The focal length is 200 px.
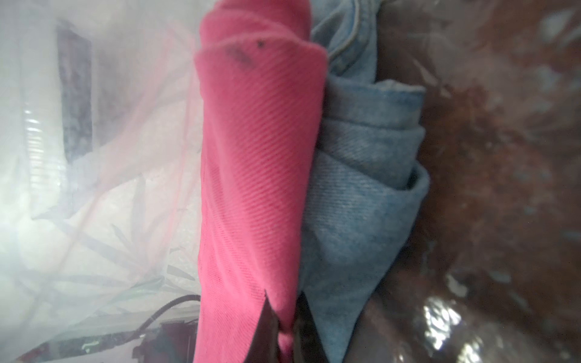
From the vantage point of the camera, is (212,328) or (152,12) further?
(152,12)

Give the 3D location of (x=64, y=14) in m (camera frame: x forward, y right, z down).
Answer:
(0.401, -0.434, -0.311)

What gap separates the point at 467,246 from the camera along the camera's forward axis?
61 millimetres

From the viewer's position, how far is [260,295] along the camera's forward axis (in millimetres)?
85

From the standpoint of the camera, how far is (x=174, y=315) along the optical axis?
0.364m

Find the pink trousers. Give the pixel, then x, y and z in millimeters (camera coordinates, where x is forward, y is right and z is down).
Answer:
(257,157), at (60, -8, -7)

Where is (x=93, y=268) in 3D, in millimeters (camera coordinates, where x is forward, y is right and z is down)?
(557, -520, 218)

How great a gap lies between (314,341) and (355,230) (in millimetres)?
34

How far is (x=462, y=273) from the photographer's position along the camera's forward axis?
0.062m

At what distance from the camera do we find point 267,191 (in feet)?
0.204

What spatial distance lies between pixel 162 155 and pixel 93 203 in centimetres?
20.0

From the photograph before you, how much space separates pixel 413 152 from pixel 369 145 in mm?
18

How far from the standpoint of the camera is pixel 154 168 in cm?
53.5

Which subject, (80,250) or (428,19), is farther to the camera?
(80,250)

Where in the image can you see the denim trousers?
[361,188]

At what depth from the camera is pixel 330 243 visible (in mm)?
73

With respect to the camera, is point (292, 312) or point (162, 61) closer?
point (292, 312)

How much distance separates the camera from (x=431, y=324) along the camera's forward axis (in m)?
0.069

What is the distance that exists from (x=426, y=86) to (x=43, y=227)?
0.768m
